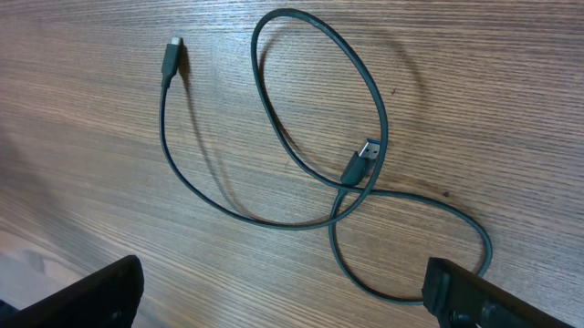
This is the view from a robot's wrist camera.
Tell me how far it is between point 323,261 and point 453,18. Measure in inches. As the crow flies, point 323,261 to point 453,18 is 7.7 inches.
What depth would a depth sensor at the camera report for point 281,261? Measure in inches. In this image, the depth of point 281,261 is roughly 10.5 inches.
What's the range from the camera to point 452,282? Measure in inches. Point 452,282 is at a depth of 3.2 inches.
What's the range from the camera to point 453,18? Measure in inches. The depth at point 453,18 is 6.4 inches.
